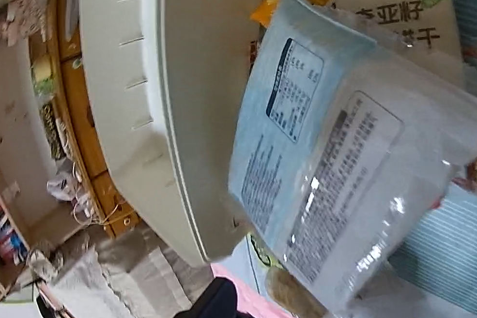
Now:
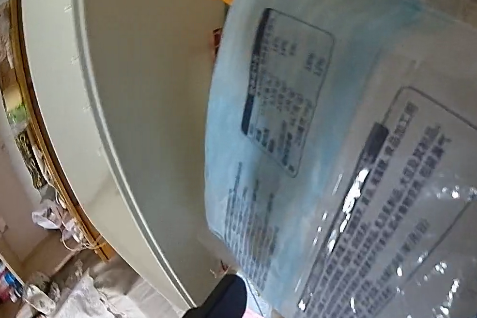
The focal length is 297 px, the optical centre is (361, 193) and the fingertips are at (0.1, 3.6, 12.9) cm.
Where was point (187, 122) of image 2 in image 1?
[223, 106]
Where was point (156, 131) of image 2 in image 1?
[201, 110]
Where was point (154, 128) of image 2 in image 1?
[201, 107]
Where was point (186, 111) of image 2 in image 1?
[224, 97]
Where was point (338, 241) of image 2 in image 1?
[318, 185]
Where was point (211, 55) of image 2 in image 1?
[248, 59]
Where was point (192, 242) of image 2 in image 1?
[213, 202]
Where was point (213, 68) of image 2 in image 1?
[250, 70]
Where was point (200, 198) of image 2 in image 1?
[226, 163]
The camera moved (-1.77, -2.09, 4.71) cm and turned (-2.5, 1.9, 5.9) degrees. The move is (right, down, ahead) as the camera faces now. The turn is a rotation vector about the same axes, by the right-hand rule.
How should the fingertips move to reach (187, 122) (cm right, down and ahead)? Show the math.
Same point in image 1: (223, 106)
Lens distortion: too large to triangulate
Depth ≈ 12.9 cm
Right of the camera ≈ -8.8 cm
Down from the camera ≈ -3.6 cm
Offset = (right, down, depth) − fingertips = (-8.8, -3.6, 12.9) − (0.1, 3.6, 12.9) = (-8.9, -7.2, 0.0) cm
Between the fingers? no
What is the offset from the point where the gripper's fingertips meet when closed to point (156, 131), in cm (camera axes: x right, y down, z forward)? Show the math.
Same point in image 1: (201, 110)
Lens distortion: too large to triangulate
Depth ≈ 11.2 cm
Right of the camera ≈ -9.5 cm
Down from the camera ≈ -2.9 cm
Offset = (right, down, depth) − fingertips = (-9.5, -2.9, 11.2) − (0.1, 3.6, 12.9) = (-9.6, -6.5, -1.7) cm
Between the fingers? no
